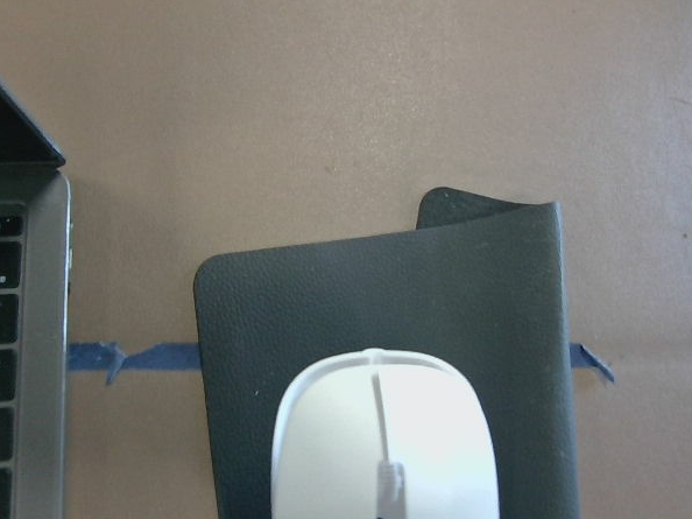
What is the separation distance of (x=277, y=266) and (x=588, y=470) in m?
0.144

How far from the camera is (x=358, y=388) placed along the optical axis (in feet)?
0.534

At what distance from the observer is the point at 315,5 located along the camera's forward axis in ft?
0.794

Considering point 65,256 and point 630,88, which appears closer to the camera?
point 65,256

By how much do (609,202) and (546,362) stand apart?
0.279ft

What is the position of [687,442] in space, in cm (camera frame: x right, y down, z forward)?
(13.9, 7.4, 21.9)

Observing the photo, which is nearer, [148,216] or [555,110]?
[148,216]

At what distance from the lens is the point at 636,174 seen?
247 mm

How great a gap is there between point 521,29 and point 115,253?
0.206m

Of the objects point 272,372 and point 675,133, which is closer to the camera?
point 272,372

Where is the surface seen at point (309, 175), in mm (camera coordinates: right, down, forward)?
(-15, -34, 222)

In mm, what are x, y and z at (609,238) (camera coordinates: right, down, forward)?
(115, -9, 236)

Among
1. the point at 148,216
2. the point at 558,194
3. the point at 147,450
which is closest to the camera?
the point at 147,450

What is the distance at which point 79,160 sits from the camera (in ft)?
0.685

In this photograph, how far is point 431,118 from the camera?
23.7 cm

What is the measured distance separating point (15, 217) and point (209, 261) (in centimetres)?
6.8

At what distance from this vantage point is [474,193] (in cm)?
23.2

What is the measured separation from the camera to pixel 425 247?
21.6 centimetres

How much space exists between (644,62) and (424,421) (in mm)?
214

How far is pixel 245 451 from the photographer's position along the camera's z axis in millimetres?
190

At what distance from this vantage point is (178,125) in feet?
0.717

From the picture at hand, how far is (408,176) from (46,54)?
155mm

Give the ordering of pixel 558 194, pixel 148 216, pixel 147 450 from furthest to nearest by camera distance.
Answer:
pixel 558 194, pixel 148 216, pixel 147 450
